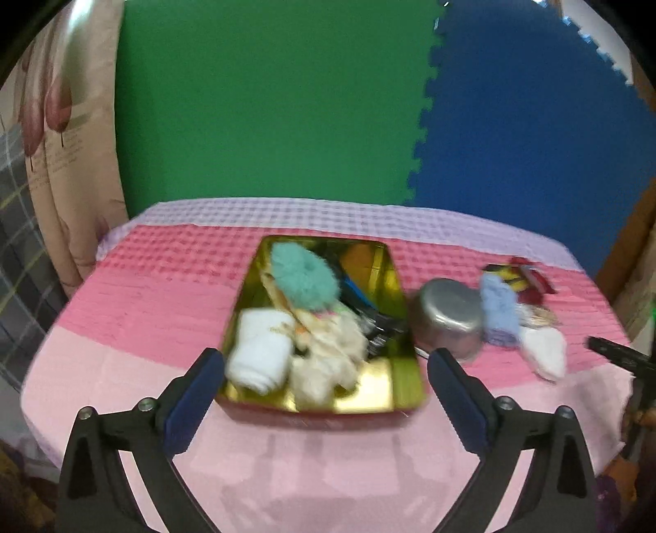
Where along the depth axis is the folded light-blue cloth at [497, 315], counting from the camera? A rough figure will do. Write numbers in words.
ten inches
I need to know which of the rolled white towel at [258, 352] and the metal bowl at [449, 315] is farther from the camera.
the metal bowl
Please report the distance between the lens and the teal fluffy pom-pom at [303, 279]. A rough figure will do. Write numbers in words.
ten inches
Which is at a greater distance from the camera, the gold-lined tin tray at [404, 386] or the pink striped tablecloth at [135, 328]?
the pink striped tablecloth
